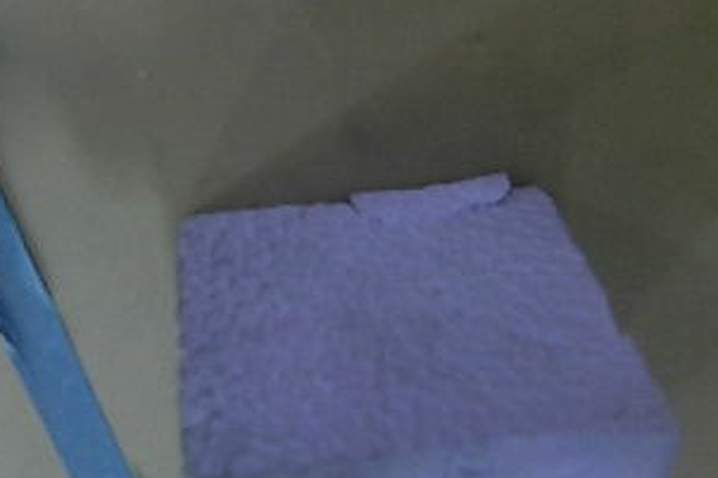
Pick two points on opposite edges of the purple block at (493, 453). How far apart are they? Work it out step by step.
True size ~ 5.6 cm
Opposite edges: (184, 453), (674, 453)
Size in pixels = 674 - 184 = 490 px
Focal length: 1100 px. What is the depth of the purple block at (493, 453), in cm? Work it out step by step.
Depth = focal length * true size / size in pixels = 1100 * 5.6 / 490 = 12.6 cm
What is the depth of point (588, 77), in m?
0.169
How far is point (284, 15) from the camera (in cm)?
15.8
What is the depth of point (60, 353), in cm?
18.1
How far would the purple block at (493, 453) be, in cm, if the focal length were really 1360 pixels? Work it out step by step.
Depth = focal length * true size / size in pixels = 1360 * 5.6 / 490 = 15.5 cm
